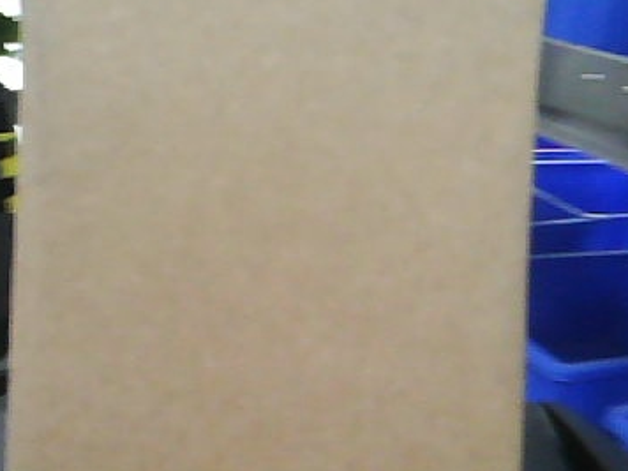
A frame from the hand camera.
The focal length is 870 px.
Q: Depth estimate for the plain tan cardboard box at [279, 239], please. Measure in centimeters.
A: 8.3 cm.
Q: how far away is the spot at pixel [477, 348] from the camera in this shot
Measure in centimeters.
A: Roughly 8.3 cm from the viewpoint.
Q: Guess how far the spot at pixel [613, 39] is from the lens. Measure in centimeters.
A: Somewhere near 95.3 cm.
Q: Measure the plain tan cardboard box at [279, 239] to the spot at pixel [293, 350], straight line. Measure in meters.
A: Just about 0.011 m.
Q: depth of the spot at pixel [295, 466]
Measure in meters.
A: I'd estimate 0.082 m.
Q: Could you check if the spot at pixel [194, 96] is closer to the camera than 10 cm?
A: Yes.
